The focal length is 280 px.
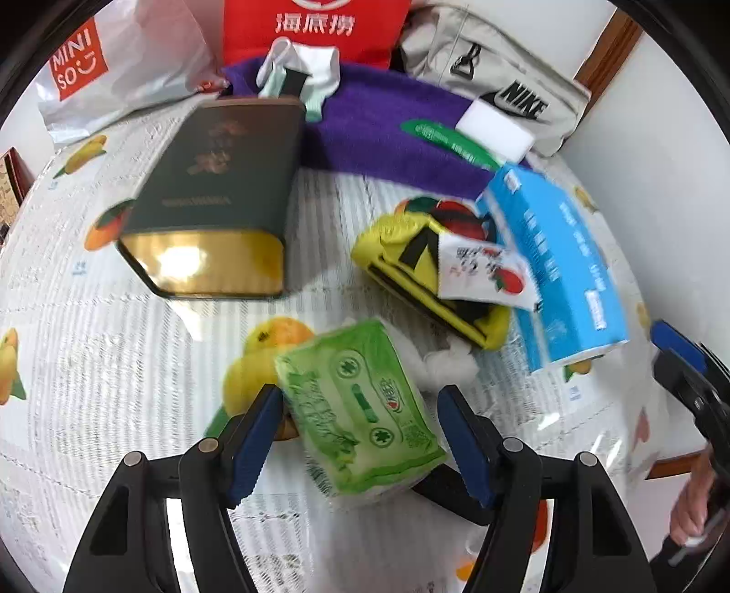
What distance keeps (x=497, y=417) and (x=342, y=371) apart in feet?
0.35

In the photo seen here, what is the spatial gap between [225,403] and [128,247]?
88 mm

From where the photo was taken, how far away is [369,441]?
104 millimetres

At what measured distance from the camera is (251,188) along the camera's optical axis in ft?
0.33

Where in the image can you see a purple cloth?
(388,132)

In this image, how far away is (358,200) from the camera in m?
0.19

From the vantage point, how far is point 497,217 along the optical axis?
198 millimetres

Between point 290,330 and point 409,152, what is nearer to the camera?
point 290,330

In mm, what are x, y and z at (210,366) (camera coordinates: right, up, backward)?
(-77, -26, -128)

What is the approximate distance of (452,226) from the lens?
7.34 inches

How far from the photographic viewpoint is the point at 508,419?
6.02 inches

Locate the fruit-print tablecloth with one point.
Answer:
(114, 365)

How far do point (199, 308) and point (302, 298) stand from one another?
6.0 centimetres

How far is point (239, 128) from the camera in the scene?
11.3 cm

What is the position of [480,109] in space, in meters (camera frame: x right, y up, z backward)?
(0.133, 0.229, -0.225)

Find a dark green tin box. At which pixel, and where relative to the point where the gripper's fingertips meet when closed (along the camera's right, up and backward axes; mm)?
(214, 195), offset (-59, 83, 36)

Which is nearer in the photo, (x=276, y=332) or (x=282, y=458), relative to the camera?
(x=282, y=458)

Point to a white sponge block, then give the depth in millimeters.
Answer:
(497,127), 226 millimeters

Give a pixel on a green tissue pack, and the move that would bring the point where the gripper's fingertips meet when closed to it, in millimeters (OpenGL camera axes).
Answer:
[361,410], offset (0, -3, 21)

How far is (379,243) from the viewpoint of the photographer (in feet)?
0.49

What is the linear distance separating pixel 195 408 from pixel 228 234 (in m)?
0.09

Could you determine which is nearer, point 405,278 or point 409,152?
point 405,278
